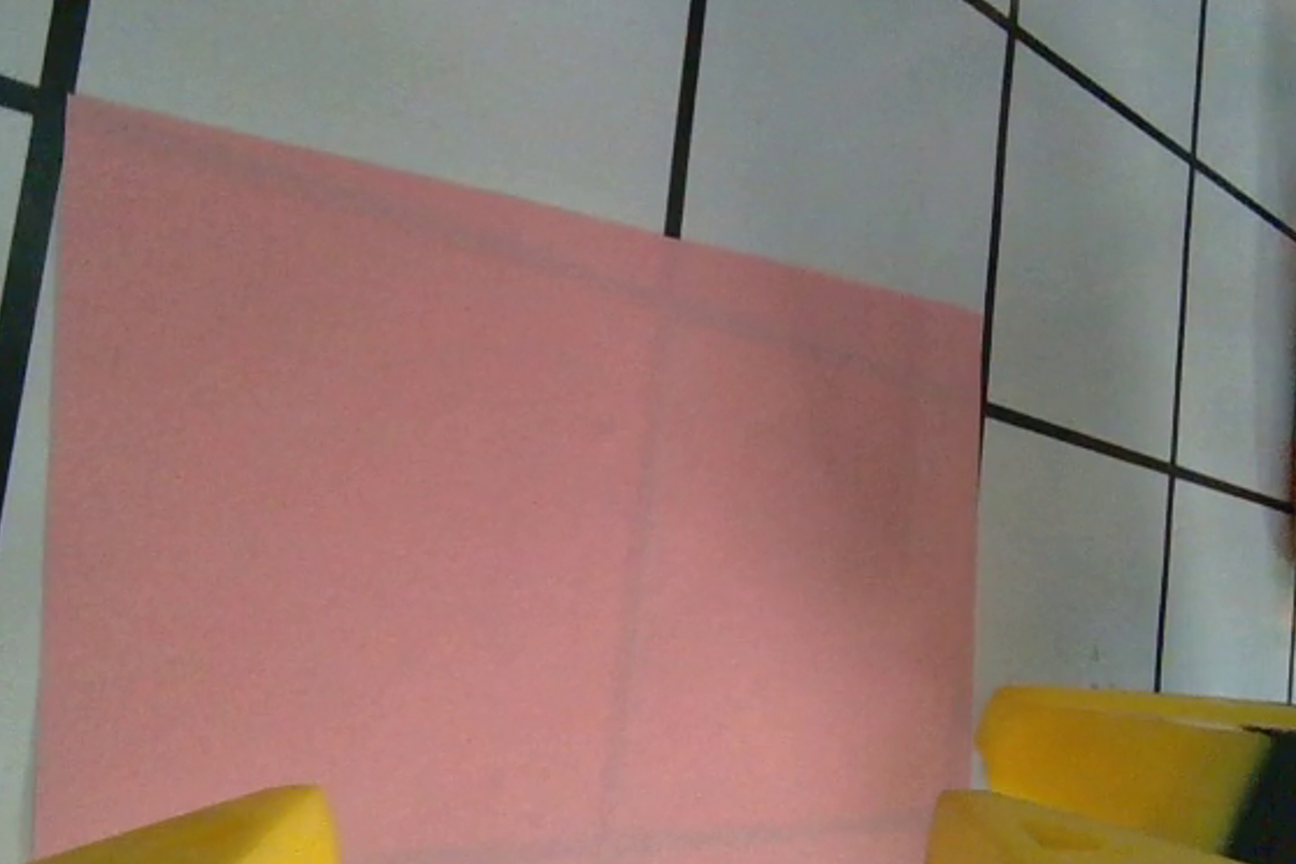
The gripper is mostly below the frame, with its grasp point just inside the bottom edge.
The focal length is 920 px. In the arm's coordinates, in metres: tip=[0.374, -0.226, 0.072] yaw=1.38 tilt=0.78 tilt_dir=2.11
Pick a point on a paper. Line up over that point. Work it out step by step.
Paper: pixel (535, 528)
Where the gripper would land: (395, 726)
Error right in the picture ≈ 0.025 m
Error up in the picture ≈ 0.030 m
Picture right, in the arm's axes = (cos(yaw), sin(yaw)) = (cos(1.38), sin(1.38)) = (0.190, 0.982)
Picture up, in the arm's axes = (-sin(yaw), cos(yaw)) = (-0.982, 0.190)
Move = error right * picture right + error up * picture up = 0.025 * (0.190, 0.982) + 0.030 * (-0.982, 0.190) = (-0.025, 0.030) m
Goal = tip + move = (0.374, -0.226) + (-0.025, 0.030) = (0.349, -0.196) m
Distance to move = sqrt((-0.025)^2 + 0.030^2) = 0.039 m
Lined up before the move (within 0.02 m)? 0.039 >= 0.02, so no
